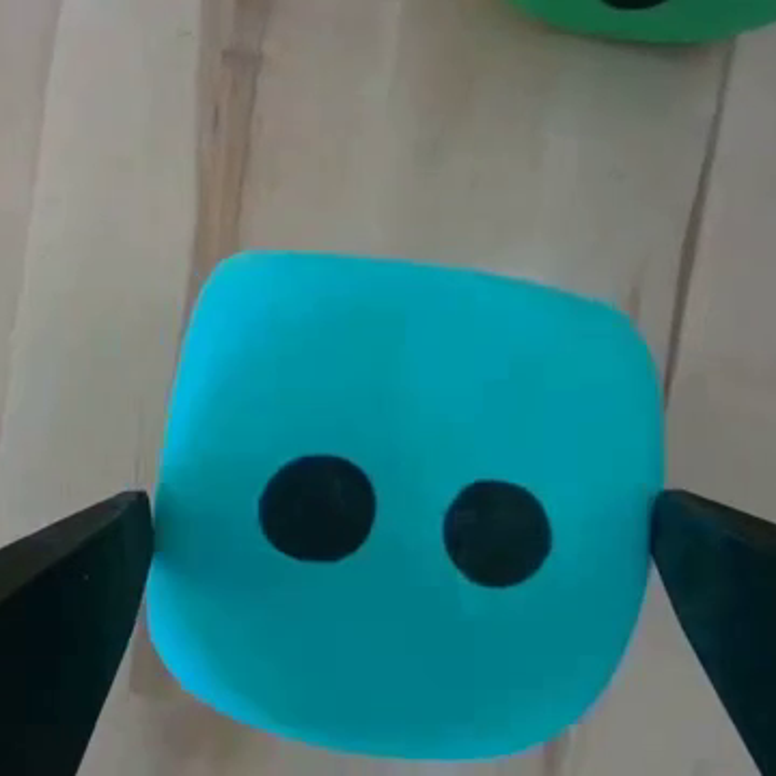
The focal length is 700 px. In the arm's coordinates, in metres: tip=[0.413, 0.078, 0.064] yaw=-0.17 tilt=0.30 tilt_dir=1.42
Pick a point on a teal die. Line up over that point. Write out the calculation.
Teal die: pixel (175, 542)
Going straight down, the gripper lands at: (406, 514)
Error right in the picture ≈ -0.037 m
Error up in the picture ≈ -0.005 m
Picture right, in the arm's axes = (cos(yaw), sin(yaw)) = (cos(-0.17), sin(-0.17)) = (0.986, -0.169)
Picture up, in the arm's axes = (-sin(yaw), cos(yaw)) = (0.169, 0.986)
Move = error right × picture right + error up × picture up = -0.037 × (0.986, -0.169) + (-0.005) × (0.169, 0.986) = (-0.037, 0.001) m
Target = tip + move = (0.413, 0.078) + (-0.037, 0.001) = (0.376, 0.079) m
Distance to move = √((-0.037)² + 0.001²) = 0.037 m
Lined up to begin with (within 0.02 m)? 0.037 ≥ 0.02, so no
